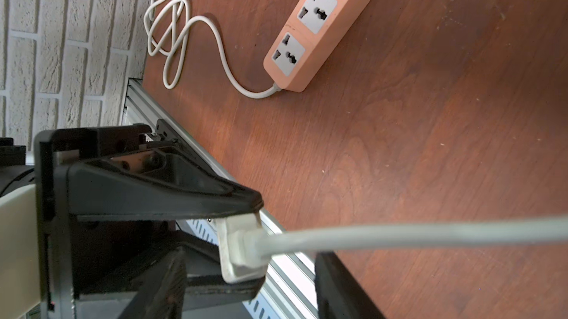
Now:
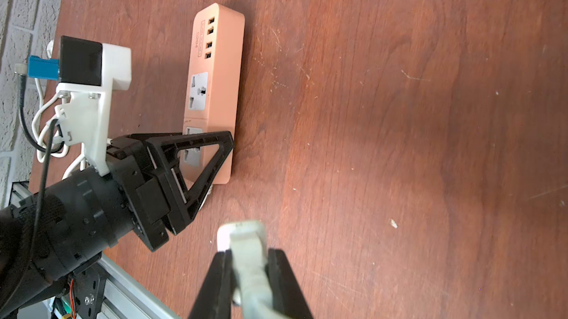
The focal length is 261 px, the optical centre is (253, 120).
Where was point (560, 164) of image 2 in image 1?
out of view
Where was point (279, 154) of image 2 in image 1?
[431, 104]
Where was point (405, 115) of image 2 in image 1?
out of view
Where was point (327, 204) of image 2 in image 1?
[485, 169]
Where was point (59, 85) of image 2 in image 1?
moved
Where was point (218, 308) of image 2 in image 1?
on the gripper
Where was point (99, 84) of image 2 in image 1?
moved
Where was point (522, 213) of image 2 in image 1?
out of view
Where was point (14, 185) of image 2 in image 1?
[130, 79]
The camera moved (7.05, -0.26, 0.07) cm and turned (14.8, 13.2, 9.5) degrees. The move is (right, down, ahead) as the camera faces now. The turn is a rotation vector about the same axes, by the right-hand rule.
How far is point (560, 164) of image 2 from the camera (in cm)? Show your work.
Match in image 1: out of view, so can't triangulate
Estimated depth ≈ 14.5 cm
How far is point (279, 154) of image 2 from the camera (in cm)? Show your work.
Match in image 1: (431, 104)
Lens distortion: small
Without the rotation = (431, 104) rotated by (-14.8, -13.2, -9.5) degrees = (355, 148)
Disparity in x = 355 − 279 = 76 px
Pixels from centre = 355 − 253 = 102 px
Depth = (focal length × move right − pixels from centre × move ahead) ÷ disparity = (261 × 7.05 − 102 × 0.07) ÷ 76 = (1840.05 − 7.14) ÷ 76 = 1832.91 ÷ 76 = 24.1 cm
